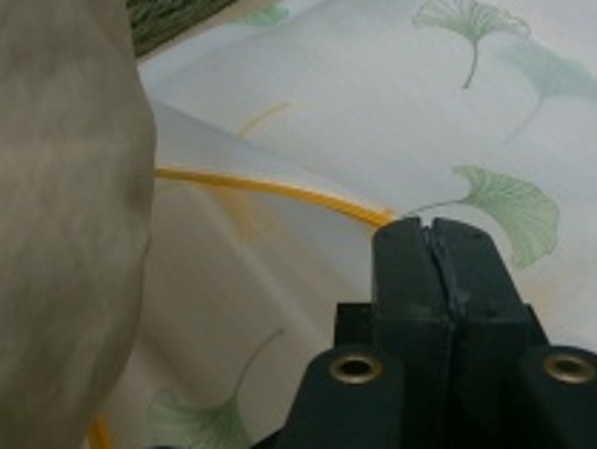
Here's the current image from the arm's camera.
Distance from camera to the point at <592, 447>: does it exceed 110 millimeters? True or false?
false
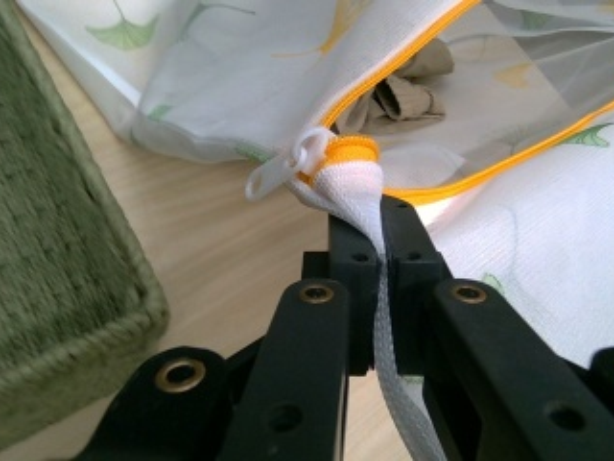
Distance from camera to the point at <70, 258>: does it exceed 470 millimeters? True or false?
false
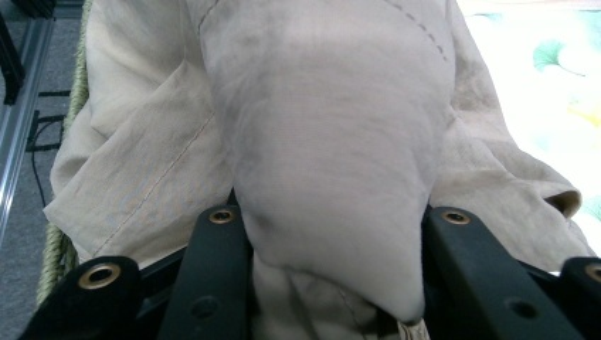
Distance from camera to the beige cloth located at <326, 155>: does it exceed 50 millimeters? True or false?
true
